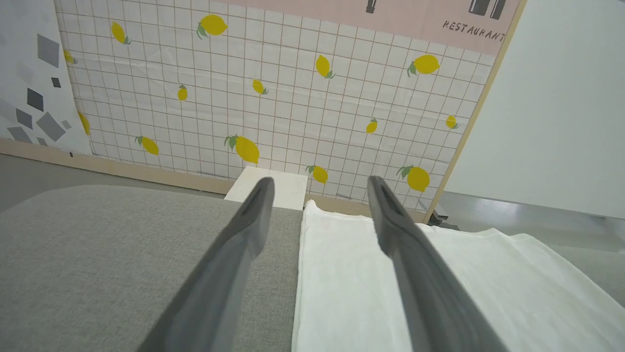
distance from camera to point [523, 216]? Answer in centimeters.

About 109.2 cm

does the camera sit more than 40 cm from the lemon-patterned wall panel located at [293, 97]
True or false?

True

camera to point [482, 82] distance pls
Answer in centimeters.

About 67.6 cm

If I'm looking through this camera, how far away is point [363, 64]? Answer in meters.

About 0.679 m

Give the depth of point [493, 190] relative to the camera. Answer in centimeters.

About 104.6 cm

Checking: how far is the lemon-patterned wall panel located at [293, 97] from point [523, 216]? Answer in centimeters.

About 120.1 cm

